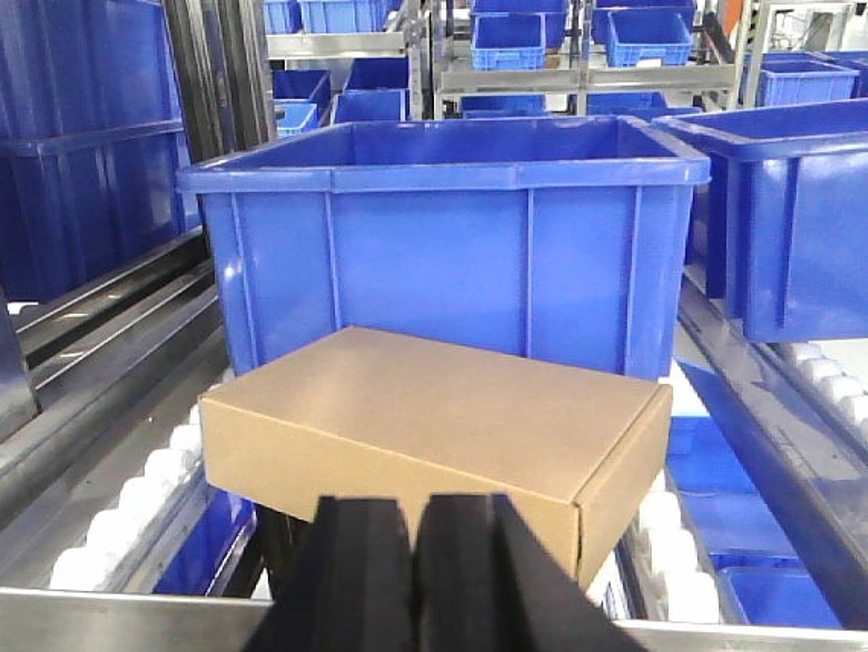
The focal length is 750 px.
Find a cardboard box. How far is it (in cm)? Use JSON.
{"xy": [427, 436], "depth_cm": 38.1}
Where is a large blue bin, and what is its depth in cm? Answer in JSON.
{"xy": [443, 242], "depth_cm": 49.6}
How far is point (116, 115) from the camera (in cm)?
88.7
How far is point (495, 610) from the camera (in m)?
0.089
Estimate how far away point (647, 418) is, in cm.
40.1
